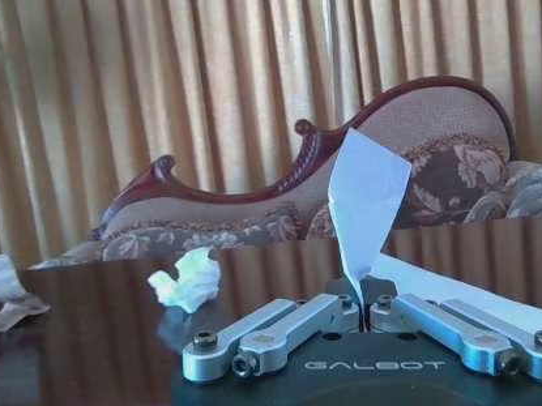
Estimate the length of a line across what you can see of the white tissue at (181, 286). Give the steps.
True span ≈ 7.7 cm
Edges: (160, 300), (218, 265)
Span in pixels = √((218 − 160)² + (300 − 265)²) = 68 px
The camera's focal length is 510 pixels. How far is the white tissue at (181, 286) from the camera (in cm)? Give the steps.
Depth = focal length × true span ÷ span in pixels = 510 × 7.7 ÷ 68 = 57.8 cm
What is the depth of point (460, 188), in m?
1.70
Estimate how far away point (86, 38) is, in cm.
246.5
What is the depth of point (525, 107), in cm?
253.7
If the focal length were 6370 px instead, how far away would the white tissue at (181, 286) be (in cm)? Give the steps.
Depth = focal length × true span ÷ span in pixels = 6370 × 7.7 ÷ 68 = 721.3 cm
